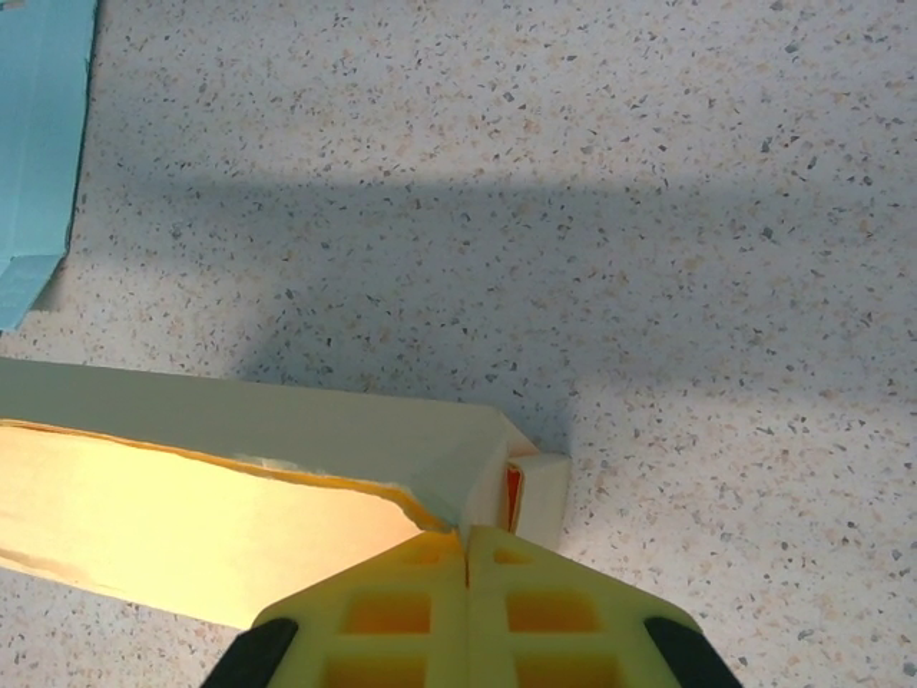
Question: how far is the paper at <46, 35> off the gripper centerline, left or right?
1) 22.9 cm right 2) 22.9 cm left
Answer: 2

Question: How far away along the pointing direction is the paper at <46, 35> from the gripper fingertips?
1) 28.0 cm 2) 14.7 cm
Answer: 1

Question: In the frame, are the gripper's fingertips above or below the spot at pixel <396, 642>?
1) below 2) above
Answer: 2

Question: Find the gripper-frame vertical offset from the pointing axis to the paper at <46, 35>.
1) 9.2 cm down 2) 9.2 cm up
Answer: 2

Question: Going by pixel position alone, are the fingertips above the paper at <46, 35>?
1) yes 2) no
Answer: 2

